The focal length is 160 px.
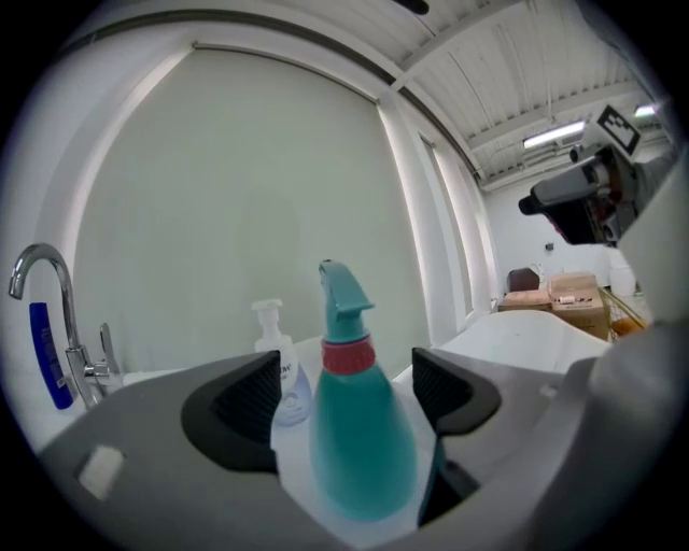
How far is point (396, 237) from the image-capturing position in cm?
83.2

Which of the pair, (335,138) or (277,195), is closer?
(277,195)

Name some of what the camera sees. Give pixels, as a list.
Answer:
- bottle [361,431]

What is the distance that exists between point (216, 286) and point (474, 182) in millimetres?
3425

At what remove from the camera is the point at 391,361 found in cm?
68.5

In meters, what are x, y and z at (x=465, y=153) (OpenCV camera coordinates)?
(1.756, -1.774, 1.744)

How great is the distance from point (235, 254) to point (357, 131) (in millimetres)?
1000

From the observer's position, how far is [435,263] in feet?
2.839

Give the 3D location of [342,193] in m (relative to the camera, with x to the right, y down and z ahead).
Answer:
(-0.015, -0.351, 0.666)

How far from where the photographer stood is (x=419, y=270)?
2.985 feet

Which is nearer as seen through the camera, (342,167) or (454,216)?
(342,167)

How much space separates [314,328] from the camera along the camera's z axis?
513 millimetres

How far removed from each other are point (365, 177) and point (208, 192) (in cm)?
70.2

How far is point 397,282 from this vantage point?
78.1 centimetres

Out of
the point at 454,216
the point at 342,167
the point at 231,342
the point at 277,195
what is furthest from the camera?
the point at 454,216

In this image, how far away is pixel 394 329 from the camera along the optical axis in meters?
0.723

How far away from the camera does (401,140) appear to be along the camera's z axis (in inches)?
37.11

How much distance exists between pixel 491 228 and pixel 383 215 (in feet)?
9.621
